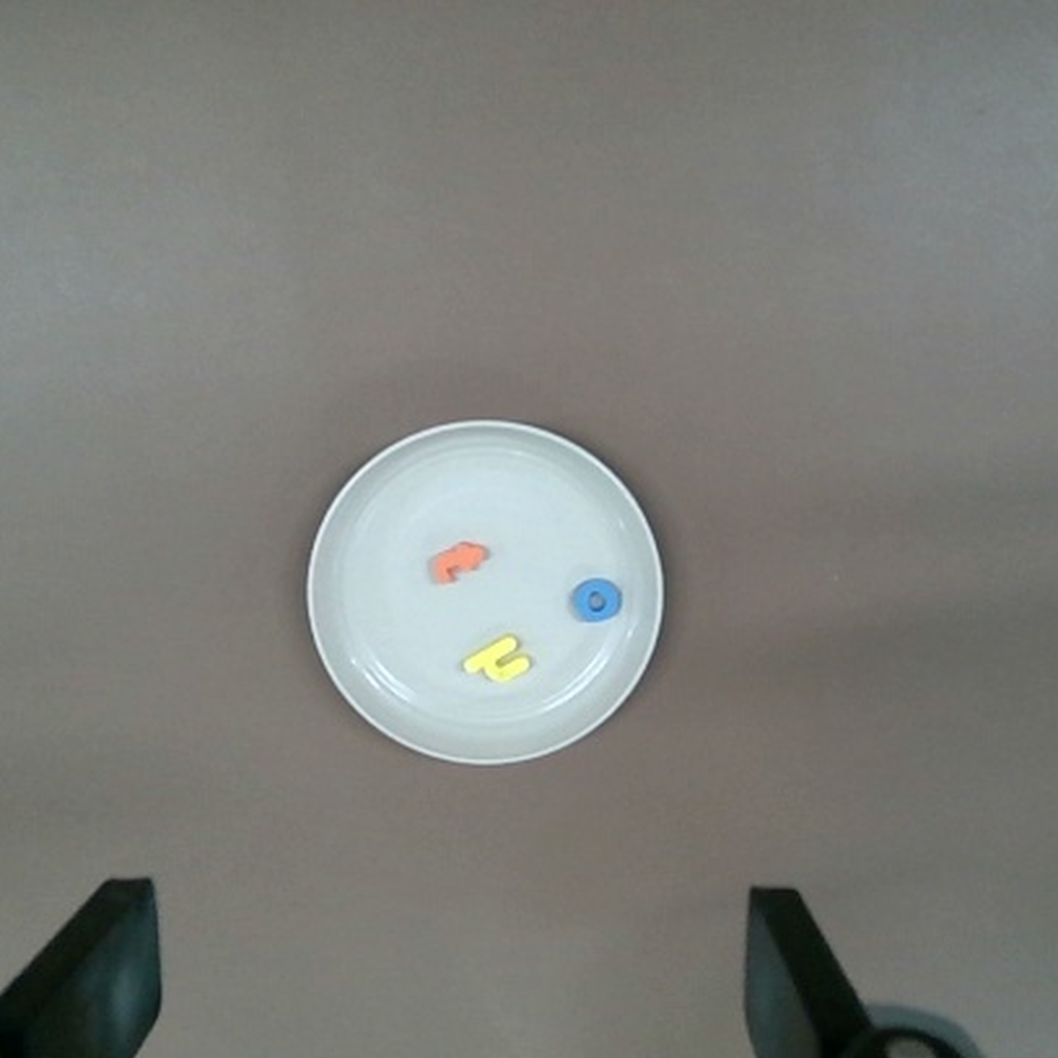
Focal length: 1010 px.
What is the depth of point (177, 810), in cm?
61.2
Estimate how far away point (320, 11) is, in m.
0.522
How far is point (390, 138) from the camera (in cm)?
53.5
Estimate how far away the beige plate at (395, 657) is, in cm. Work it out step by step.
Physical size ~ 19.9 cm
Edges: (307, 592), (662, 592)
Size in the image = 662 - 307 = 355 px
Depth = focal length * physical size / size in the image = 1010 * 19.9 / 355 = 56.6 cm
